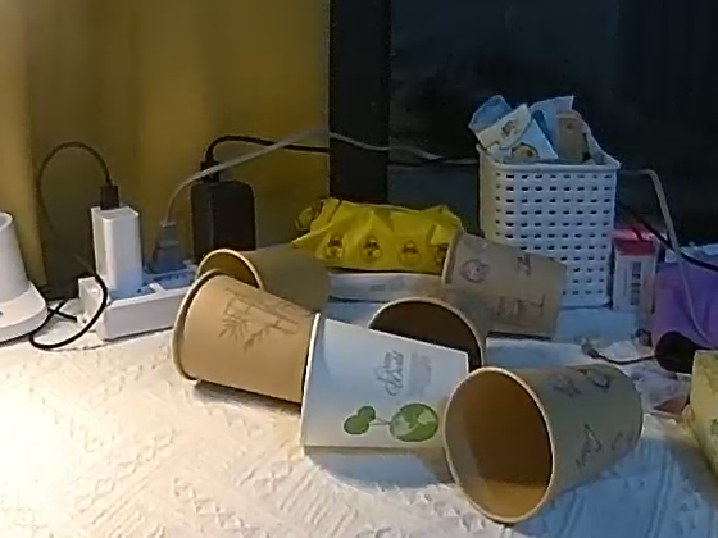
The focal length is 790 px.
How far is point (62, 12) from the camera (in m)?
0.551
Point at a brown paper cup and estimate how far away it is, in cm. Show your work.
Pixel: (514, 283)
Endpoints: (442, 274), (560, 303)
Size in the image = sqrt((560 - 442)^2 + (303 - 274)^2) = 122 px
Real size ≈ 8.4 cm
Depth = focal length * real size / size in the image = 790 * 8.4 / 122 = 54.4 cm
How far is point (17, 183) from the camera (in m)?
0.589
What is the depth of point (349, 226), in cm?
60.1
